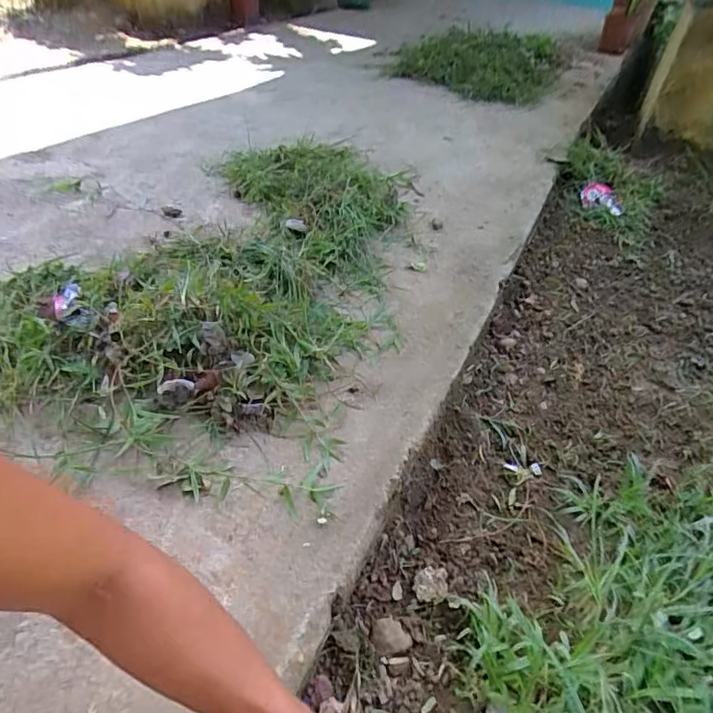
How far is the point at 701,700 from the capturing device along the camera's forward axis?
0.504m

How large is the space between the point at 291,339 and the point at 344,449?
193 mm

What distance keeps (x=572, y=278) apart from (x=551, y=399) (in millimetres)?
435

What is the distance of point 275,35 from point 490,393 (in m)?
2.109

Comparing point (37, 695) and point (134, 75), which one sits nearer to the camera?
point (37, 695)

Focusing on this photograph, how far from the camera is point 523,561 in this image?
0.640 m

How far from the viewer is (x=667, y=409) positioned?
0.853 m

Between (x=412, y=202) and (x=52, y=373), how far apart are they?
0.865m

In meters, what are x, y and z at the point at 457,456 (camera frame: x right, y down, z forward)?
(0.151, 0.150, 0.749)

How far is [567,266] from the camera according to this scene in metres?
1.197

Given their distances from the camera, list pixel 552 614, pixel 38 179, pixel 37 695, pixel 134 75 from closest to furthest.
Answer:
1. pixel 37 695
2. pixel 552 614
3. pixel 38 179
4. pixel 134 75

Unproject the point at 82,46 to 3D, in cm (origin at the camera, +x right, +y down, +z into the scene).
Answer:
(-91.4, -103.6, 166.5)

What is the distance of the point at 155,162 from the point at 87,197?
344 mm

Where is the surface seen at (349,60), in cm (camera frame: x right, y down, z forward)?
(-2.7, -120.4, 202.7)

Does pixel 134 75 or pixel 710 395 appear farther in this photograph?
pixel 134 75

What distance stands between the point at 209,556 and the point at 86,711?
160 millimetres

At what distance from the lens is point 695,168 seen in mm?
1717

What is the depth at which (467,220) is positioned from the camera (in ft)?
3.805

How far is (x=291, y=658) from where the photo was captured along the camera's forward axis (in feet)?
1.561

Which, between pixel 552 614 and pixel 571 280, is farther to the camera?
pixel 571 280

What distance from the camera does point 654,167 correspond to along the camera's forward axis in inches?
65.42

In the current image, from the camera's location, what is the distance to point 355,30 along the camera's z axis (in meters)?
1.877

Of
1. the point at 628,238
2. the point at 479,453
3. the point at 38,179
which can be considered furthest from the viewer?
the point at 628,238
